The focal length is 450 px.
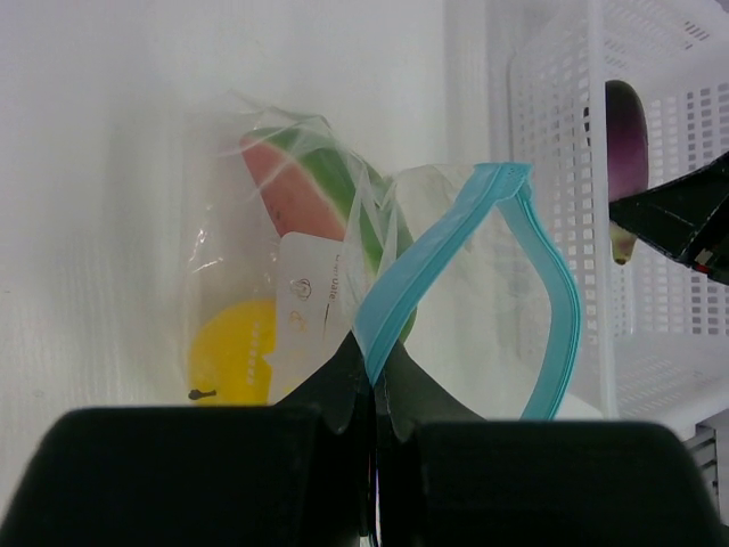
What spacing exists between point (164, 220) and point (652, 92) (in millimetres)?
496

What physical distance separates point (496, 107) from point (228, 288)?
0.275 meters

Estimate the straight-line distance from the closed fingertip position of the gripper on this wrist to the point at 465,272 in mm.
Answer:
226

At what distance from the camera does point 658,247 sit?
31.0cm

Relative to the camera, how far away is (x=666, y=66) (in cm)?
44.0

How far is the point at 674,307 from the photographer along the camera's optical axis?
0.462 metres

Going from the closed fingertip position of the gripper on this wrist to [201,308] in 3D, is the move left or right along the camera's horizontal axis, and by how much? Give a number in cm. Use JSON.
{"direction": "left", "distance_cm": 9.7}

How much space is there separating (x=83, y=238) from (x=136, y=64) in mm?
97

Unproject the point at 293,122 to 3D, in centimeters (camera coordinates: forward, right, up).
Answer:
(28.1, -4.9, 9.6)

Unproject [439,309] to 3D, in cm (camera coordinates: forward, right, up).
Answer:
(34.6, 5.3, -2.7)

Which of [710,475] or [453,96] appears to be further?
[710,475]

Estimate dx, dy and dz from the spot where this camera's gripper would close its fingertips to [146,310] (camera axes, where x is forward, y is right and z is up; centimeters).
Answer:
(8.7, -12.0, 0.0)

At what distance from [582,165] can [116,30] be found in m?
0.291

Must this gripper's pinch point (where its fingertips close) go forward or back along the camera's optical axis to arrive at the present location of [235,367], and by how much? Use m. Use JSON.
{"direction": "forward", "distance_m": 0.072}

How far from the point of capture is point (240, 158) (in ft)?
0.867

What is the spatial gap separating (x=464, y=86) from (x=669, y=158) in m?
0.260

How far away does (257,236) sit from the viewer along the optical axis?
267 mm

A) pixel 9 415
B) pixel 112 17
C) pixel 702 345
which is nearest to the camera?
pixel 9 415

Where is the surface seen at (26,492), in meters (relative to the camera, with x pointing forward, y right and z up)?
(0.031, -0.024, -0.015)

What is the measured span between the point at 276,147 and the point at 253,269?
73 millimetres

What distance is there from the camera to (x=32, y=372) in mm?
209

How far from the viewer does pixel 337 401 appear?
0.274 ft

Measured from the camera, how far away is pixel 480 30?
0.375 metres

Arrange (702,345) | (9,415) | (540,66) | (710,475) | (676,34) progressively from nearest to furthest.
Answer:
1. (9,415)
2. (540,66)
3. (676,34)
4. (702,345)
5. (710,475)

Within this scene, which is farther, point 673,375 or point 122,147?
point 673,375

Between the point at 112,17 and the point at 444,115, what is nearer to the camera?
the point at 112,17

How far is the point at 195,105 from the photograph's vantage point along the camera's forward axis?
25.1cm
